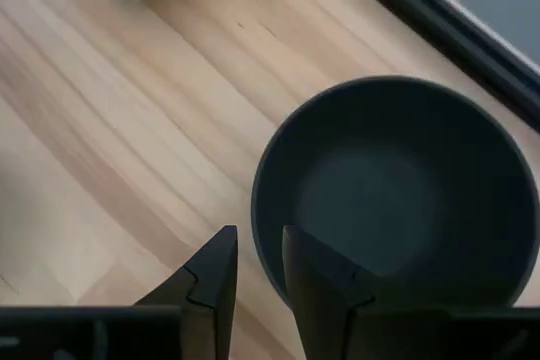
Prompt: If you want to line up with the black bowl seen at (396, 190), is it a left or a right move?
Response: Right.

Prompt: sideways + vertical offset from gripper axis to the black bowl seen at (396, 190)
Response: Right by 10.8 centimeters / down by 3.3 centimeters.

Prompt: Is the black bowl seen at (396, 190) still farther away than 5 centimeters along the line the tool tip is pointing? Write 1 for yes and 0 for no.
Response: 1

